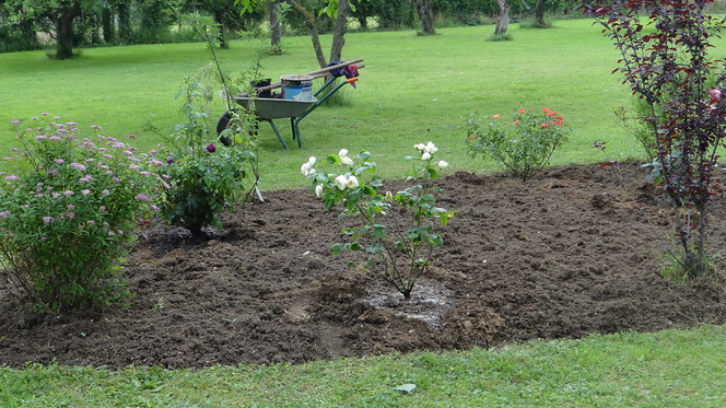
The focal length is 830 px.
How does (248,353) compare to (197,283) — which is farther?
(197,283)

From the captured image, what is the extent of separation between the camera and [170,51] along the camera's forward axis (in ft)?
80.6

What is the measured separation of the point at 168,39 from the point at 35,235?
25718mm

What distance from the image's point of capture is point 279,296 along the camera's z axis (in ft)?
14.9

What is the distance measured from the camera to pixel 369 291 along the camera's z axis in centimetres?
461

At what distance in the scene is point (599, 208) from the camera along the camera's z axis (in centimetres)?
626

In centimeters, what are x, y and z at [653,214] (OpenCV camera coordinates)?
(206, 8, 599)

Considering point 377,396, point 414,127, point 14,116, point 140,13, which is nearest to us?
point 377,396

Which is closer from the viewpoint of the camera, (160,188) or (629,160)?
(160,188)

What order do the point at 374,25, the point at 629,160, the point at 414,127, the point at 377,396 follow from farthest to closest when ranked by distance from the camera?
the point at 374,25 → the point at 414,127 → the point at 629,160 → the point at 377,396

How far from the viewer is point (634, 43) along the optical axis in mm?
4320

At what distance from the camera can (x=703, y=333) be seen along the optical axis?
4.07 m

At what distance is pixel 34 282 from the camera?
4.17 metres

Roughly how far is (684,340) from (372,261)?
1671 mm

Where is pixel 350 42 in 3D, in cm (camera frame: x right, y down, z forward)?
(-41, -519, 2665)

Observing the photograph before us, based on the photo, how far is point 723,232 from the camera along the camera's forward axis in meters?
5.52

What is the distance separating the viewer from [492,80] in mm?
15034

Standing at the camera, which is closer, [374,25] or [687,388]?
[687,388]

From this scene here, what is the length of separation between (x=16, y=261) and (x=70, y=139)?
68 centimetres

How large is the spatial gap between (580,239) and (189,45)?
2367 centimetres

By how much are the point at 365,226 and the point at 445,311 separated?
0.62 metres

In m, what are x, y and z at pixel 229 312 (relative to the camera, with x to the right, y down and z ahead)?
(-0.70, 0.57, 4.34)

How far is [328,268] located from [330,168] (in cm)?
295
